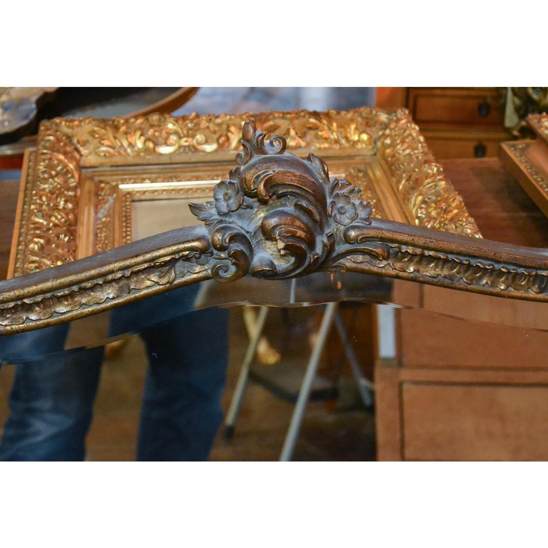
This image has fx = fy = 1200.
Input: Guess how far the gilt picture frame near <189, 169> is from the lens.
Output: Approximately 185 centimetres
